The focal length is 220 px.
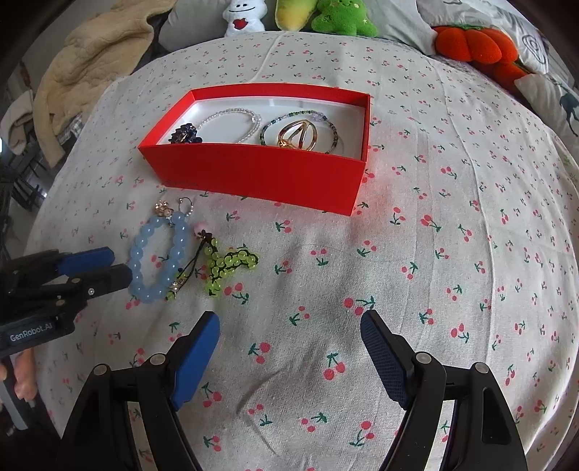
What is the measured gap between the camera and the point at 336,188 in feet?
0.44

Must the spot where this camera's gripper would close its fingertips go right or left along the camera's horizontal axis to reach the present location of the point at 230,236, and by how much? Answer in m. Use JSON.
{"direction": "left", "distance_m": 0.044}

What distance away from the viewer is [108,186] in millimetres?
190

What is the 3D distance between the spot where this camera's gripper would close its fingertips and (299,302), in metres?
0.01

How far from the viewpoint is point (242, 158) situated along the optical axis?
13.0 centimetres

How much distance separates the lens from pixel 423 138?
0.591 ft

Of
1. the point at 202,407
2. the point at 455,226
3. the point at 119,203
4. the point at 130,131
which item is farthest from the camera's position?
the point at 130,131

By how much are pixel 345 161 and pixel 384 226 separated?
6.1cm

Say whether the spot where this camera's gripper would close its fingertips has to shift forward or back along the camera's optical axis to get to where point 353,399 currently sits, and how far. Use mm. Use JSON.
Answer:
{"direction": "back", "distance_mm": 26}

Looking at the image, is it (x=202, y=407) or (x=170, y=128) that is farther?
(x=170, y=128)

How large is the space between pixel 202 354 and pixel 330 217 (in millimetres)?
120

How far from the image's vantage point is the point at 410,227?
147 mm

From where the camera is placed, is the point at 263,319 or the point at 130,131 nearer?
the point at 263,319

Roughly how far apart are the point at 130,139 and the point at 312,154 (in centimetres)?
28.9

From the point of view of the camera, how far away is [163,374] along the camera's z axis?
0.06 m

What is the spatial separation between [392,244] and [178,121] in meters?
0.21

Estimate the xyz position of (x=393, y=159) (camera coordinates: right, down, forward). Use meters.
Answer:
(0.094, -0.087, 0.176)

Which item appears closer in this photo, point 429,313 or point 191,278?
point 429,313

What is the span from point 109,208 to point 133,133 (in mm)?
150

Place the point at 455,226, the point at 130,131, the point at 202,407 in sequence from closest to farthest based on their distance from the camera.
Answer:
the point at 202,407 → the point at 455,226 → the point at 130,131

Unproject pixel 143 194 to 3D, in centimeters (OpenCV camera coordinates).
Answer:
(-14.5, -6.0, 17.9)

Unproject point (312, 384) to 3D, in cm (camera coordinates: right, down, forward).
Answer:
(1.2, 7.2, 11.0)

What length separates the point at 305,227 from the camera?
0.15 m

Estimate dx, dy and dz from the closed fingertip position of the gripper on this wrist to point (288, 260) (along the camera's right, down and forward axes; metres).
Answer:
(-0.002, -0.033, 0.016)

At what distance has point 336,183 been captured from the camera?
0.13m

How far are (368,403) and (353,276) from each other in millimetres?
79

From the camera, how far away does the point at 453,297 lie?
4.82 inches
